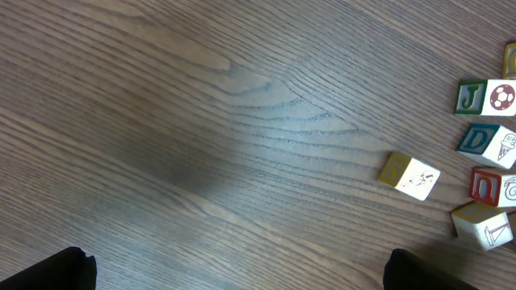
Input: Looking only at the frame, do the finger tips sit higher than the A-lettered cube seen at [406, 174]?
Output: No.
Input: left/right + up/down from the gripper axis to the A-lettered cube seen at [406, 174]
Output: 15.4 cm right, 4.8 cm down.
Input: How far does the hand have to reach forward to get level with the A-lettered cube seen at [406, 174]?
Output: 15.0 cm.
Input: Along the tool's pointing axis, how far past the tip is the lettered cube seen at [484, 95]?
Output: 17.1 cm.
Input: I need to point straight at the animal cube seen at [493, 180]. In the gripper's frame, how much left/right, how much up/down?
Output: 24.2 cm right, 6.0 cm down.
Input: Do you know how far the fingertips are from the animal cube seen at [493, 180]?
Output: 29.6 cm.
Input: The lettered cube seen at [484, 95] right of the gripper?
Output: Yes.
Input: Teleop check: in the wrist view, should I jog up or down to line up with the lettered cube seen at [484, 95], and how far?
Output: 1.6 cm up.
